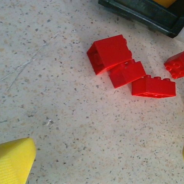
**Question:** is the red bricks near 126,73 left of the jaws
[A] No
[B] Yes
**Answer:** A

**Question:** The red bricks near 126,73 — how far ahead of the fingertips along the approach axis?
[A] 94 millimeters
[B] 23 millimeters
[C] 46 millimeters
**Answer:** A

